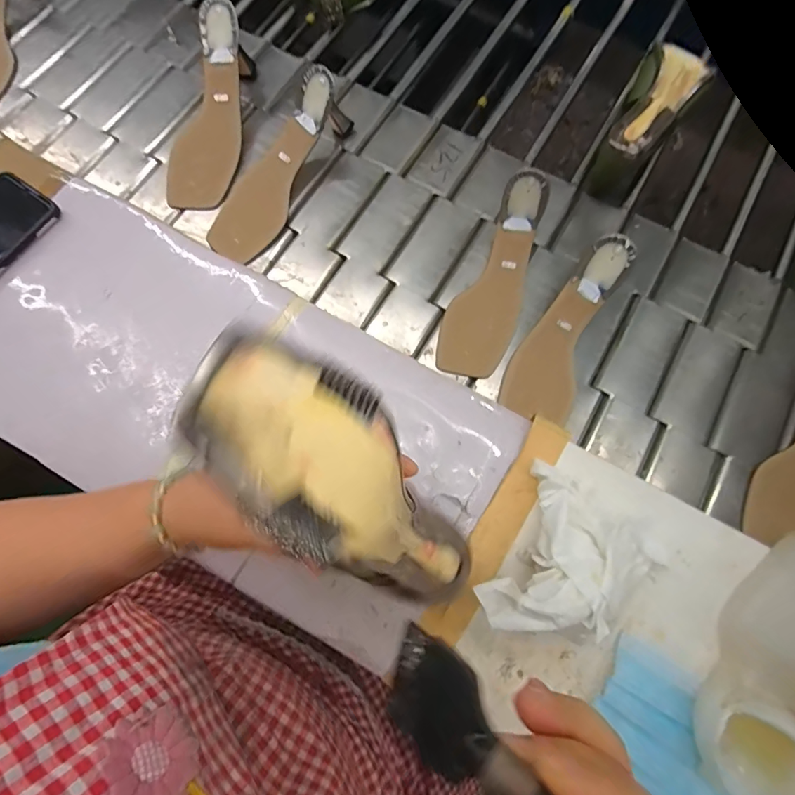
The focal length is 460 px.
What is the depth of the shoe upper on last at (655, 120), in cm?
53.9
